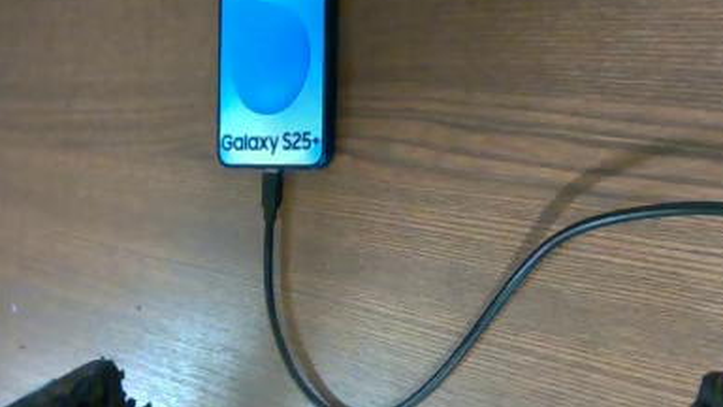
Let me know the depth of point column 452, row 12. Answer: 26.6 centimeters
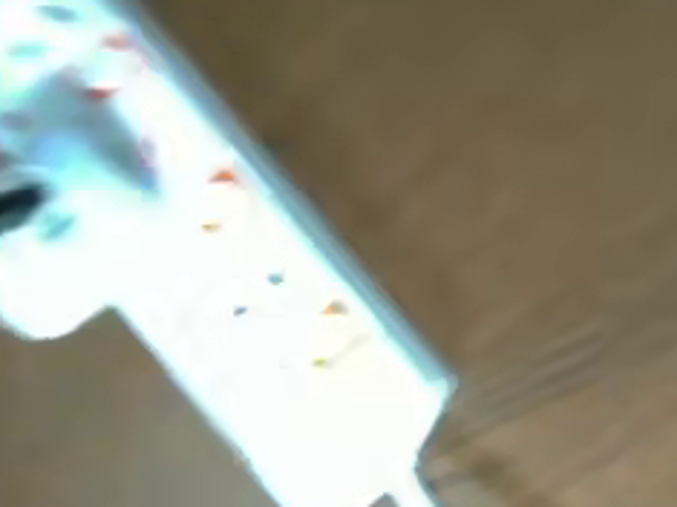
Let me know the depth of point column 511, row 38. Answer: 26.6 centimeters
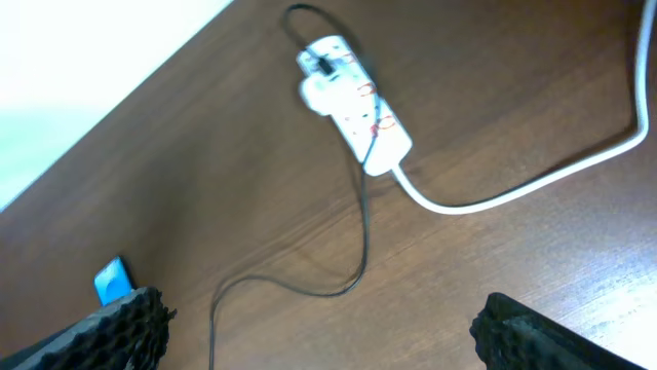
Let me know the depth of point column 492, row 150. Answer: 39.8 centimeters
